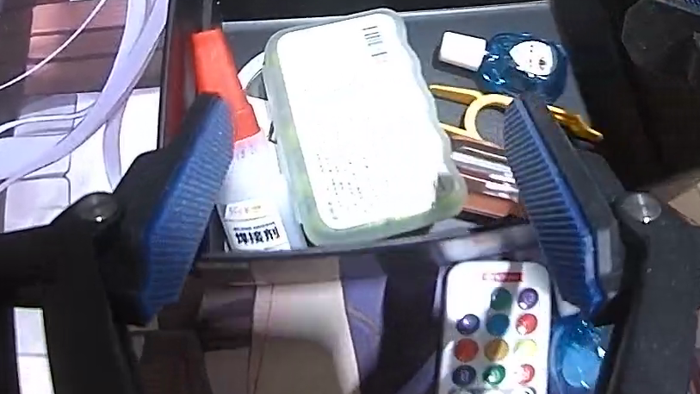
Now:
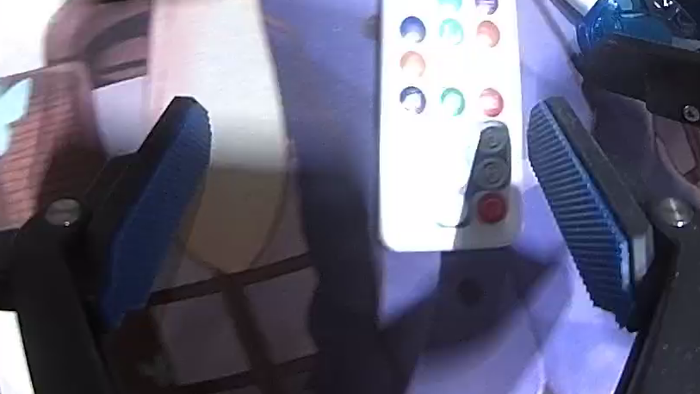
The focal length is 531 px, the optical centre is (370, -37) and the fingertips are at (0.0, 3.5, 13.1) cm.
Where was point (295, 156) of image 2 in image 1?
out of view
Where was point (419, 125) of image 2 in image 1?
[468, 393]
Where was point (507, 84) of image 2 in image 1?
[538, 360]
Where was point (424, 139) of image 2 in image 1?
out of view
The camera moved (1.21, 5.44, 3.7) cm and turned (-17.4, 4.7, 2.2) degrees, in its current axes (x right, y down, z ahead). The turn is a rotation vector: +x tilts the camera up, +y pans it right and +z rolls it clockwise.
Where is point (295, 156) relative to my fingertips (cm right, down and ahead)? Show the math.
Same point in image 1: out of view, so can't triangulate
Estimated depth ≈ 13.6 cm
Right of the camera ≈ -2.0 cm
Down from the camera ≈ 5.2 cm
Offset = (right, down, depth) − fingertips = (-2.0, 5.2, 13.6) − (0.0, 3.5, 13.1) = (-2.0, 1.7, 0.5) cm
Between the fingers? no
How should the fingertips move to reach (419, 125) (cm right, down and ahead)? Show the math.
Same point in image 1: (468, 393)
Lens distortion: too large to triangulate
Estimated depth ≈ 13.8 cm
Right of the camera = (x − centre x) × depth / focal length = (419 − 370) × 13.8 / 531 = 1.3 cm
Down from the camera = (y − centre y) × depth / focal length = (125 − (-37)) × 13.8 / 531 = 4.2 cm
Offset = (right, down, depth) − fingertips = (1.3, 4.2, 13.8) − (0.0, 3.5, 13.1) = (1.3, 0.7, 0.7) cm
Between the fingers? maybe
